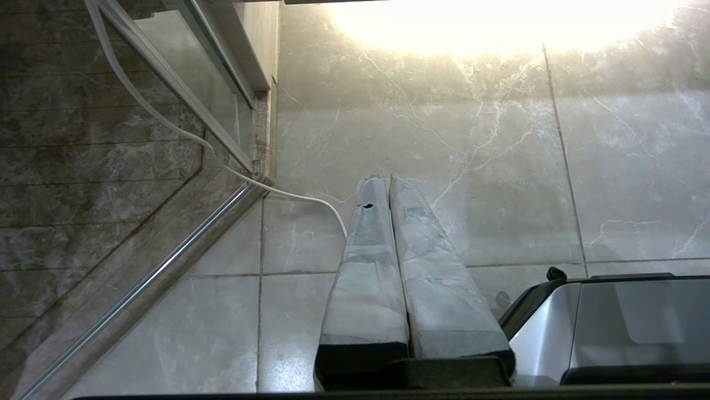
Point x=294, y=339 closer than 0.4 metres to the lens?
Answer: No.
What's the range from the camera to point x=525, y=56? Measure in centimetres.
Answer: 73.4
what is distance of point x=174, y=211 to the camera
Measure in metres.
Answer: 0.657
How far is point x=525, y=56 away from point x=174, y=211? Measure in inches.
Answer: 29.5
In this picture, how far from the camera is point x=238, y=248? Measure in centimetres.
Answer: 65.4
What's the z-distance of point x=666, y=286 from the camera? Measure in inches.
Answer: 15.2
